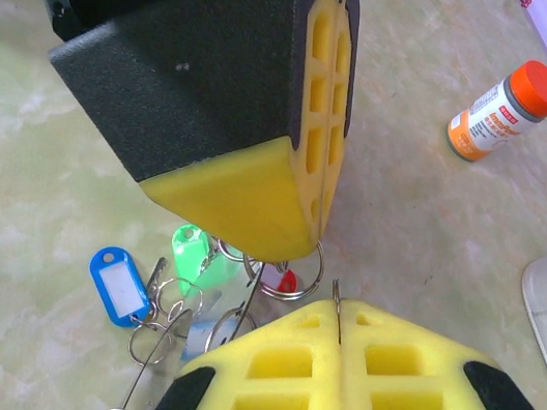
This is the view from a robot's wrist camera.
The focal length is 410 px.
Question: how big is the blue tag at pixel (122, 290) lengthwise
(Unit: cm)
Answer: 4.8 cm, roughly.

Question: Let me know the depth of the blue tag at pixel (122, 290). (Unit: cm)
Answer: Depth: 23.1 cm.

